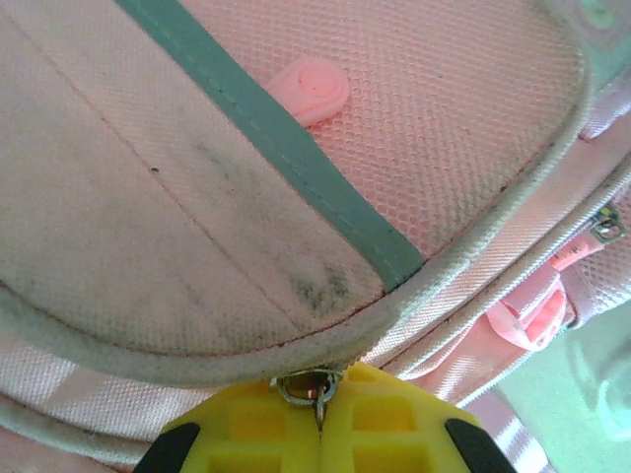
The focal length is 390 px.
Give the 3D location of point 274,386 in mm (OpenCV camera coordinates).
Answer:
(-8, 30, 75)

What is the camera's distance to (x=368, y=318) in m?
0.076

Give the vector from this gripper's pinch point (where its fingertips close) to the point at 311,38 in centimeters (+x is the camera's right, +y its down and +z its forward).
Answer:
(-0.3, -8.4, 0.4)

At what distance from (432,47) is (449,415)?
90 mm

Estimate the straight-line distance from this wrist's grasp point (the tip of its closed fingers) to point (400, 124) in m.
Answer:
0.065

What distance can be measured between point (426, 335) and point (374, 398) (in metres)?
0.041

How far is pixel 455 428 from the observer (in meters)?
0.061

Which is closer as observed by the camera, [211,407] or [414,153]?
[211,407]

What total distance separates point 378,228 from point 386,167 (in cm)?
1.8

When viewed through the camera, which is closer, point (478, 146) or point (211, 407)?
point (211, 407)

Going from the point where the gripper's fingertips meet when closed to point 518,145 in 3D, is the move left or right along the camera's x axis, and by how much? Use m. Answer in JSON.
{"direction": "right", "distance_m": 0.049}

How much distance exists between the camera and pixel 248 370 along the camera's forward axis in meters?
0.072

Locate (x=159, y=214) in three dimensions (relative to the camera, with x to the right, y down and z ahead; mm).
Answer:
(-34, -4, 84)

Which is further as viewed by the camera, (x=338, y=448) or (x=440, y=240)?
(x=440, y=240)

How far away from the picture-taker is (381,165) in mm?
93

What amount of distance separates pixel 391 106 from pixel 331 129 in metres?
0.018

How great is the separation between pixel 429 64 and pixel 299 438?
0.308 ft

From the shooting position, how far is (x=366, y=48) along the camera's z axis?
0.328 ft

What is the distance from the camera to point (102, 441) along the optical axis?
93 millimetres

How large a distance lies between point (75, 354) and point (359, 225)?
0.200 ft

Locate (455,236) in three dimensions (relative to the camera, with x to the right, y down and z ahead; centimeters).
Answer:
(3.1, 0.1, 8.8)

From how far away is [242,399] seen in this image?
7.2cm

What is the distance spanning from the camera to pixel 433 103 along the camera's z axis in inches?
3.92

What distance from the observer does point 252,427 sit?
63mm
